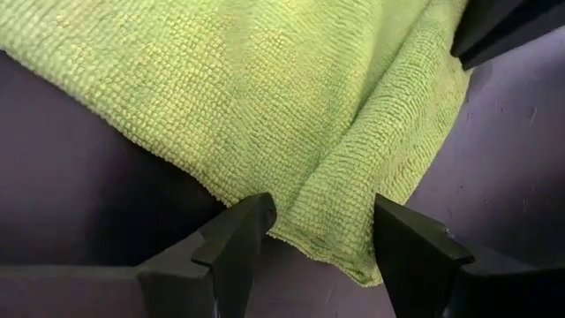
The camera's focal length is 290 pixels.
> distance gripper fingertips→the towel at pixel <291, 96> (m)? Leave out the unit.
0.044
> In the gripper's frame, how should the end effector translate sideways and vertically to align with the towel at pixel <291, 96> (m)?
left: 0.008 / up: 0.042
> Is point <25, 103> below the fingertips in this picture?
no
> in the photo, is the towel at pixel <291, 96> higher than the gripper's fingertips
yes
